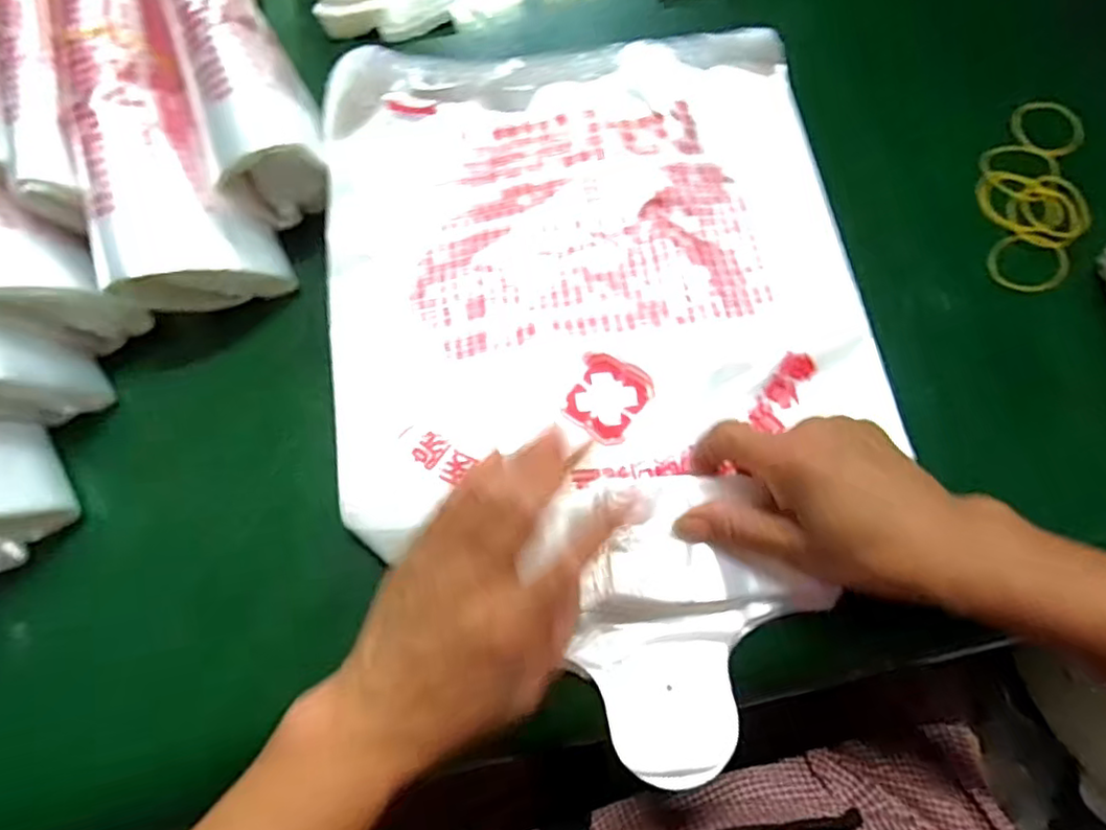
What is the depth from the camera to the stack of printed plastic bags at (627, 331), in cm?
36.9
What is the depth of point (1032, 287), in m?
0.401
